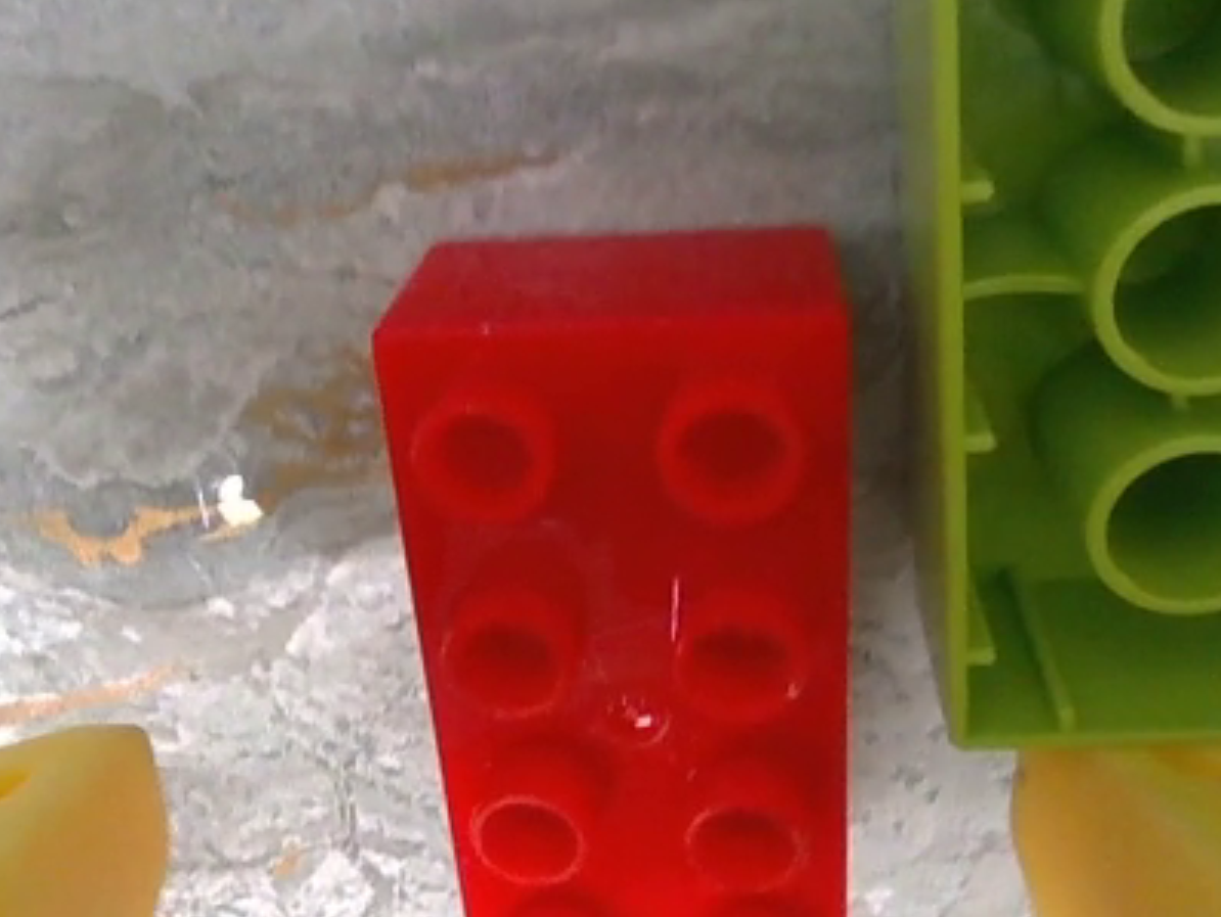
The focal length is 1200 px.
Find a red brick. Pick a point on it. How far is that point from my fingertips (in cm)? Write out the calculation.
Where the fingertips would meet: pixel (588, 770), depth ≈ 9.3 cm
Red brick: pixel (618, 593), depth ≈ 8.5 cm
Forward = object depth - fingertip depth = 8.5 - 9.3 = -0.8 cm
Right of the fingertips ≈ 0.2 cm
Down from the fingertips ≈ -1.6 cm
Straight-line distance = √(forward² + right² + down²) = √((-0.8)² + 0.2² + (-1.6)²) = 1.8 cm
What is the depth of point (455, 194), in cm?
9.5
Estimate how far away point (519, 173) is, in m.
0.094
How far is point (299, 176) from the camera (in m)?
0.096
